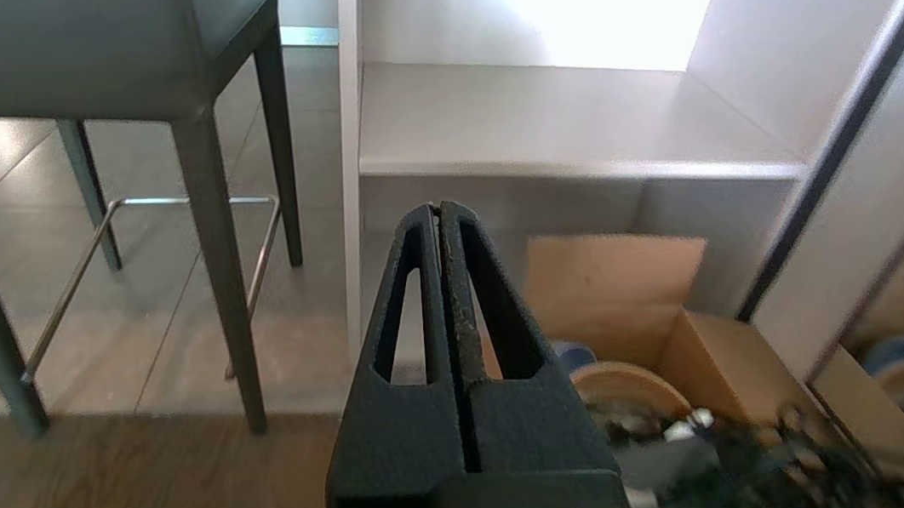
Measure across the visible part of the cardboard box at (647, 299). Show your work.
Actual size ≈ 38.2 cm
Edge pixels: (529, 244), (781, 362)
Size in the image = √((781 - 529)² + (362 - 244)²) = 278 px
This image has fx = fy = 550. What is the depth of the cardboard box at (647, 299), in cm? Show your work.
Distance from the camera = focal length × actual size / size in the image = 550 × 38.2 / 278 = 75.6 cm
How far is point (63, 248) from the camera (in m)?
1.23
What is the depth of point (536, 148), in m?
0.67
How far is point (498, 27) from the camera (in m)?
0.88
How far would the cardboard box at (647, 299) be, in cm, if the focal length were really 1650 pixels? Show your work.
Distance from the camera = focal length × actual size / size in the image = 1650 × 38.2 / 278 = 226.7 cm
